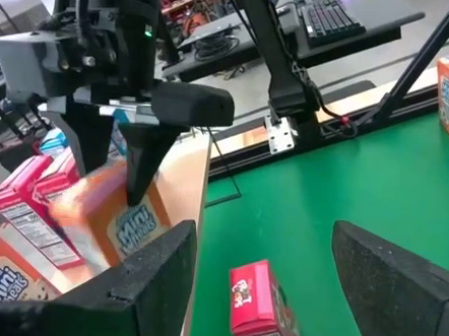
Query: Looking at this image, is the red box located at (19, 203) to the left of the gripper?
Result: yes
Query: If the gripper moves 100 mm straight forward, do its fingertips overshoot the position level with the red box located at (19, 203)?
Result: no
